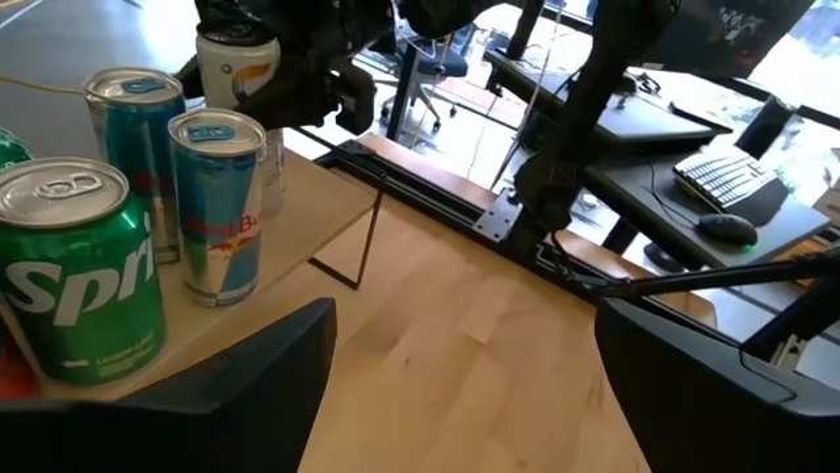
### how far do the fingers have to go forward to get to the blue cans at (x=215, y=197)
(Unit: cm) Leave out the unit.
14.7

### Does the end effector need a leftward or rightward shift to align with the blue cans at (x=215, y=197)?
left

